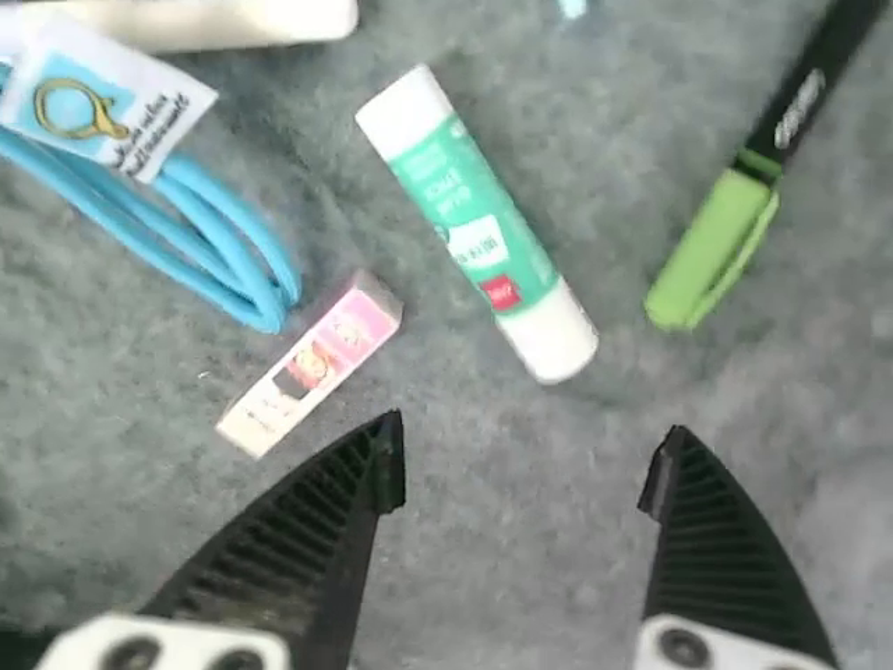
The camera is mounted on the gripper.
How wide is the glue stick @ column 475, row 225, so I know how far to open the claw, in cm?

1.9 cm

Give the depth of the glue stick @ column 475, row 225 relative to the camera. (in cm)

14.7 cm

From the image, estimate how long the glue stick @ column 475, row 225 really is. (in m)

0.083 m

